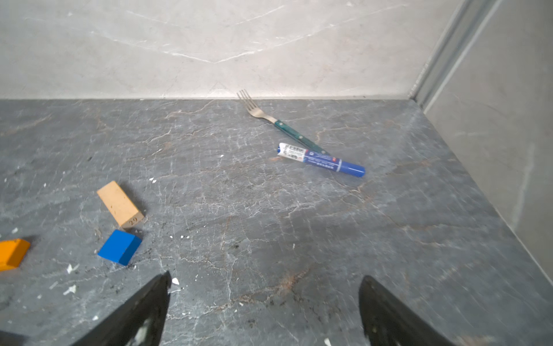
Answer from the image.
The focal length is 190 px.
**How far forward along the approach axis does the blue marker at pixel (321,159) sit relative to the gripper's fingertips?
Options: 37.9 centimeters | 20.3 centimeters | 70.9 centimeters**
20.3 centimeters

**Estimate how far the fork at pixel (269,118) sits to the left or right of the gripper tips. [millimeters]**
13 millimeters to the right

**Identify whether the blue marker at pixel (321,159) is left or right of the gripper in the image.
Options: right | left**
right

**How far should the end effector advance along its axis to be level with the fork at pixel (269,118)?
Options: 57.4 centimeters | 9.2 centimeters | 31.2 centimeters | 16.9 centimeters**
31.2 centimeters

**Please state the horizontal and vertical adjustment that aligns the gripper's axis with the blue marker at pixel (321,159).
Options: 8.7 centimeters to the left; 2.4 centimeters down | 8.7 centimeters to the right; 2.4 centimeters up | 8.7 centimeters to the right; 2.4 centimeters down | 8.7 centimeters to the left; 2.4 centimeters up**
8.7 centimeters to the right; 2.4 centimeters down

